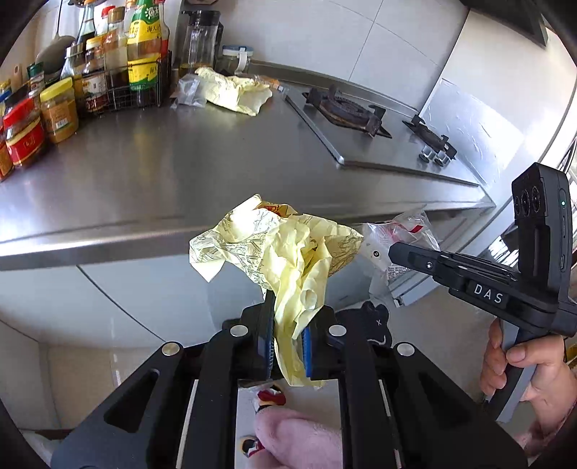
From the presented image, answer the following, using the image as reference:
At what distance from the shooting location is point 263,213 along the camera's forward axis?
0.111 meters

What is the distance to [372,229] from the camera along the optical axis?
0.627 ft

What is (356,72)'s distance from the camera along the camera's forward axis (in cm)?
64.7

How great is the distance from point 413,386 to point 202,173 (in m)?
0.263

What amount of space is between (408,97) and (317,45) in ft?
1.733

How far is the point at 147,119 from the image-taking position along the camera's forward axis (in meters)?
0.287

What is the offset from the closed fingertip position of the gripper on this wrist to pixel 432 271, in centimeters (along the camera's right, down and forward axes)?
(10.7, -0.5, 0.7)

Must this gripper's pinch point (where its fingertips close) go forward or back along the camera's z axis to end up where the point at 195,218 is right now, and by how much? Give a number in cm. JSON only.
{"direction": "forward", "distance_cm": 7.0}

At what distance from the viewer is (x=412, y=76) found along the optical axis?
686 millimetres

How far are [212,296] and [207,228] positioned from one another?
241 mm

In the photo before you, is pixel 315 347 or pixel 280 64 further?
pixel 280 64

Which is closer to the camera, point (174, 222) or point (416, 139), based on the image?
point (174, 222)

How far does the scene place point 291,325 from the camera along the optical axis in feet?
0.285

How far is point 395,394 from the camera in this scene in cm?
5.1

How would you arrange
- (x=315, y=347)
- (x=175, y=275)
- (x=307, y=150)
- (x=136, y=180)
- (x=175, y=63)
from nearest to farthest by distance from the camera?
(x=315, y=347)
(x=136, y=180)
(x=175, y=275)
(x=307, y=150)
(x=175, y=63)

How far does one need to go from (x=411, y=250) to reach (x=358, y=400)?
139 mm

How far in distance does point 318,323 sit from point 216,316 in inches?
19.83

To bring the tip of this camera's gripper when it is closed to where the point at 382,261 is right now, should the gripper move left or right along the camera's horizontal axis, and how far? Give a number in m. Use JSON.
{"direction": "right", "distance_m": 0.081}

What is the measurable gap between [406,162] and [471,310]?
1821mm

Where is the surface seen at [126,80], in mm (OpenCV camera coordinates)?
(-303, -283, 255)

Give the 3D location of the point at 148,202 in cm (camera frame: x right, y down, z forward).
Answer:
(-14.4, -3.0, 19.5)

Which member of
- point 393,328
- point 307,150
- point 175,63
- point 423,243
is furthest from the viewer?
point 393,328

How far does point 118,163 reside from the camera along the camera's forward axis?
21.4 centimetres

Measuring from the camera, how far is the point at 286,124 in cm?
37.1

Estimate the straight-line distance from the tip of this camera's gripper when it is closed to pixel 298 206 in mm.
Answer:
131

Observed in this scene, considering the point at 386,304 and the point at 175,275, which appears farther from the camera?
the point at 386,304

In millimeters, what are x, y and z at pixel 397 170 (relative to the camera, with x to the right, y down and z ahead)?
(212, -118, 381)
